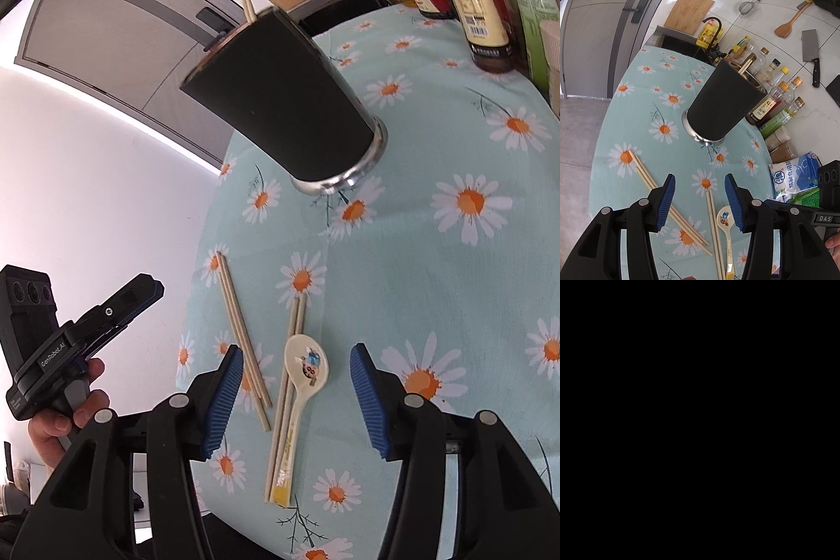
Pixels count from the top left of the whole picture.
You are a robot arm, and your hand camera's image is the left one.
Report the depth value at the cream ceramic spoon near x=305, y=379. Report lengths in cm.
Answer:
approx. 19.4 cm
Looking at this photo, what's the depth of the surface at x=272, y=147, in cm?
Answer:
approx. 21.0 cm
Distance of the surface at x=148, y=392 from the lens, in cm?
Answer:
approx. 123.7 cm
